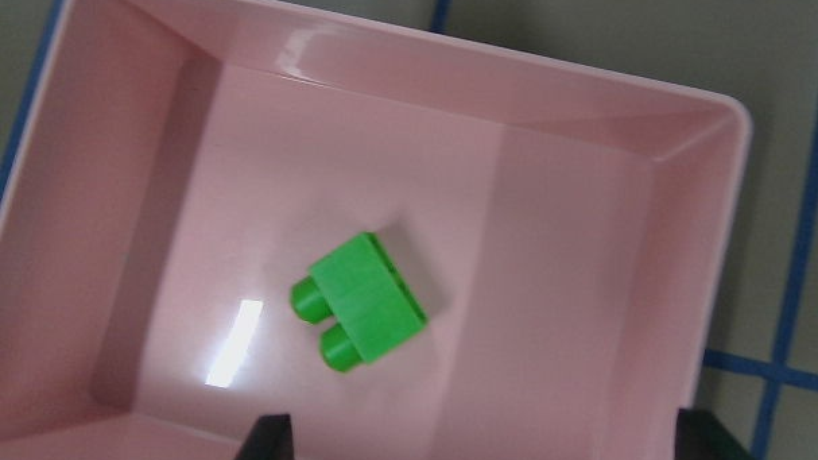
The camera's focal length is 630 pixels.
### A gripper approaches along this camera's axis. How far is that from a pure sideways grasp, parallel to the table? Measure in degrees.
83

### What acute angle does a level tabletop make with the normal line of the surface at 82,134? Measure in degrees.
3

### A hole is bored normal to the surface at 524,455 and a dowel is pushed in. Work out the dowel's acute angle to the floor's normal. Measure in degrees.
1

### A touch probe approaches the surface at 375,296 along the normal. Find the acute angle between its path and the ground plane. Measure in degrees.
89

